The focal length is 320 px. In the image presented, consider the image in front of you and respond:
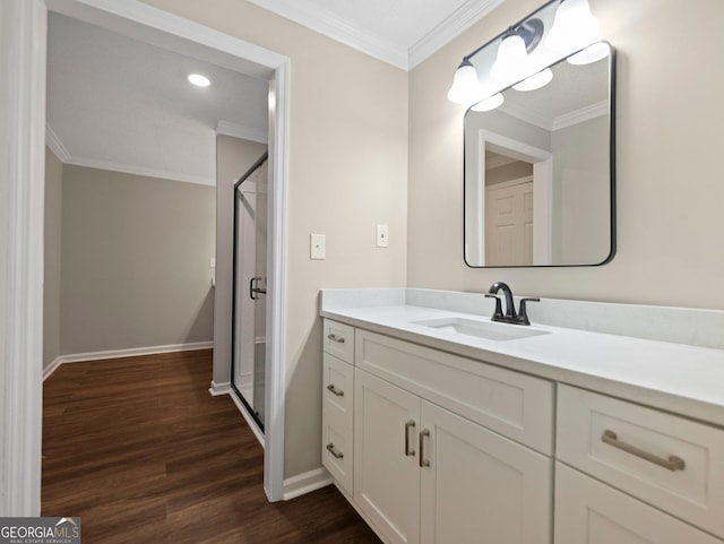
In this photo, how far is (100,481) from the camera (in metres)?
1.63

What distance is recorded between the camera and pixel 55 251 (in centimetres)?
343

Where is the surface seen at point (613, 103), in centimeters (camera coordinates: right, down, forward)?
(85, -57, 109)

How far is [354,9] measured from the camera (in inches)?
61.6

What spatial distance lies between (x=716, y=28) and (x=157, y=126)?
11.3ft

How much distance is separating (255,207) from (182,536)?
2021 mm

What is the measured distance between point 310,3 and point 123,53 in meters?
1.16

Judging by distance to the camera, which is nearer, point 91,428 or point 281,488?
point 281,488

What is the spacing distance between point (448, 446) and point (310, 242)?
41.5 inches

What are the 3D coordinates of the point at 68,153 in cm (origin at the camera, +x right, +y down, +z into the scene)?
(-316, -128, 349)

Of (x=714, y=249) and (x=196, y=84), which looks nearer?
(x=714, y=249)

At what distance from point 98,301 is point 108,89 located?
2.64m

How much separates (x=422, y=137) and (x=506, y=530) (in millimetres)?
1754

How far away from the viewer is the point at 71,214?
365 cm

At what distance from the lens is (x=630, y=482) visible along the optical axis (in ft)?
1.86

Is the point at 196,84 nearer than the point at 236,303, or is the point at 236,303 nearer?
the point at 196,84

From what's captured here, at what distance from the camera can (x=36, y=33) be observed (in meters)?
1.07

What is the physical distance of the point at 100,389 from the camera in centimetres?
286

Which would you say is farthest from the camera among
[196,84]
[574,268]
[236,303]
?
[236,303]

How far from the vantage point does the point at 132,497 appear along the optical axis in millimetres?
1518

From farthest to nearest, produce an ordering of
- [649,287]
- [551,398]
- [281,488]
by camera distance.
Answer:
[281,488] → [649,287] → [551,398]

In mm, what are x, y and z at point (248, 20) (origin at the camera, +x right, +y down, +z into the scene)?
(-507, -1120, 1442)

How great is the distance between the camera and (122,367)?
353cm
